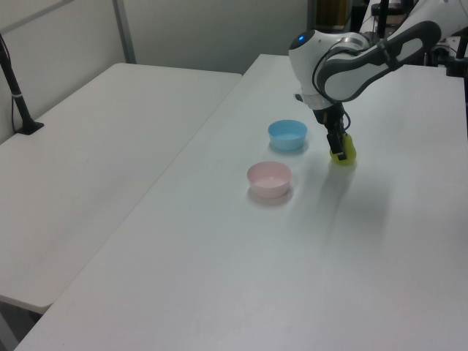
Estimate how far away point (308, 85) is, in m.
1.068
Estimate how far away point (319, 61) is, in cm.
102.7
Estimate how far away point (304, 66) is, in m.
1.032
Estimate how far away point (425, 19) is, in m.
0.843
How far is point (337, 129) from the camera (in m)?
1.144
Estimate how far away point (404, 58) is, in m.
0.883
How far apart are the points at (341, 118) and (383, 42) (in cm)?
27.3
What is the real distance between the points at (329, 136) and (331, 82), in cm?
21.3
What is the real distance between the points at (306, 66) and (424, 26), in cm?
27.2
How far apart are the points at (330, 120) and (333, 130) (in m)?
0.030
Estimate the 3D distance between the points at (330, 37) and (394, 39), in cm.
17.2
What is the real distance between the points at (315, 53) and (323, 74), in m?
0.088
